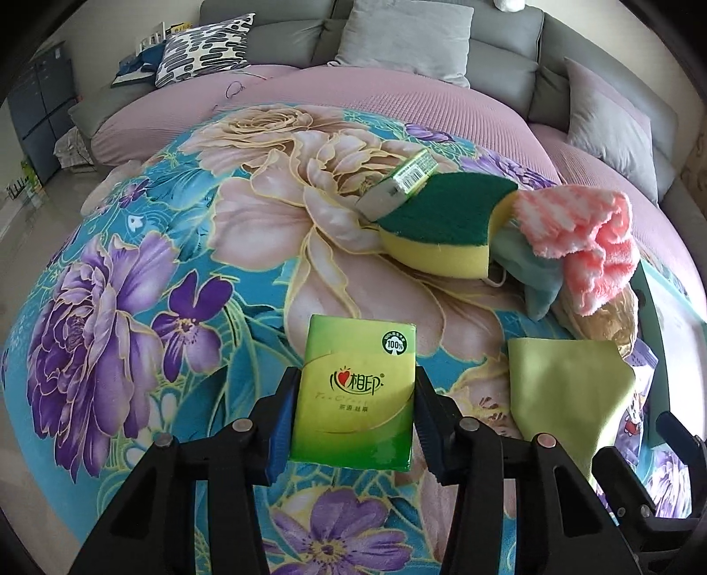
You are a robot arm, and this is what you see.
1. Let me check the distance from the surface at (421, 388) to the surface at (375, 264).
The distance is about 4 in.
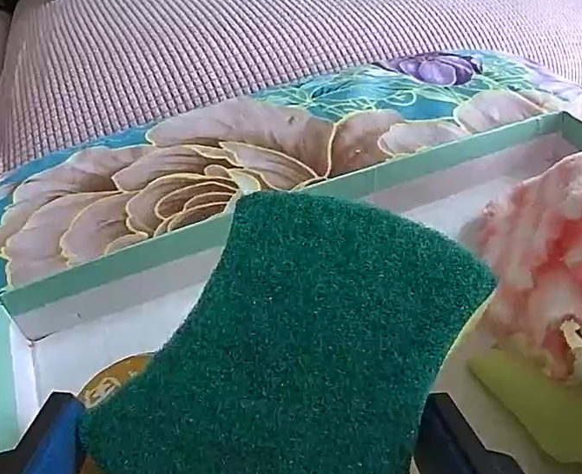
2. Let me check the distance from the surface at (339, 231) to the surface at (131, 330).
The distance is about 4 in.
